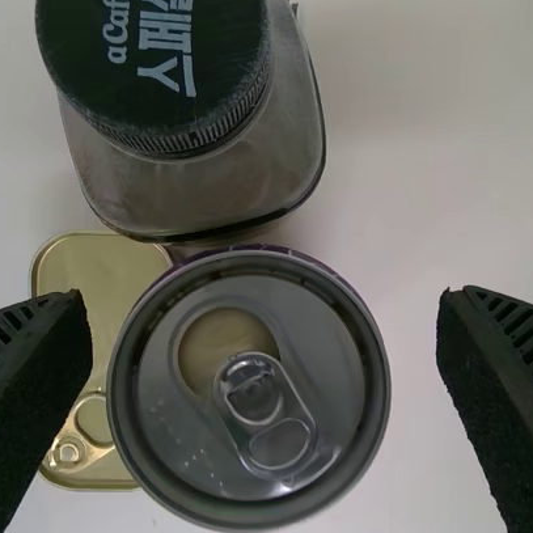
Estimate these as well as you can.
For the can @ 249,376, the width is 5.5 cm.
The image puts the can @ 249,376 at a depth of 10.0 cm.
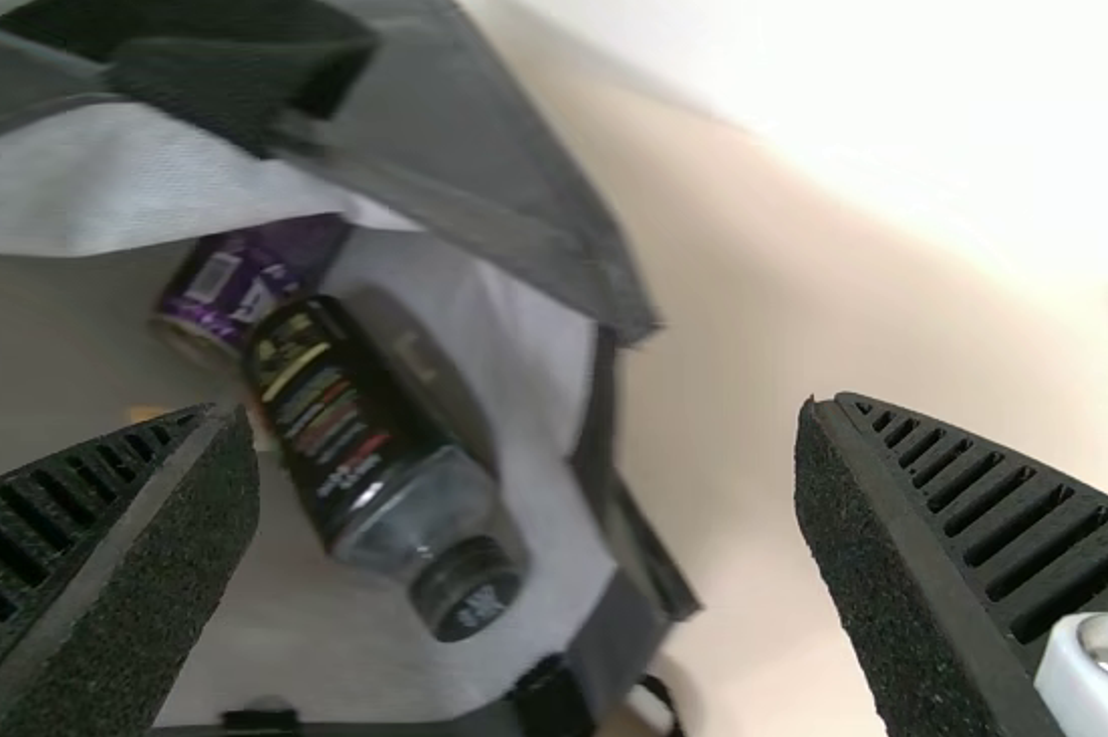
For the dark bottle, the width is 5.9 cm.
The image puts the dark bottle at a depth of 28.4 cm.
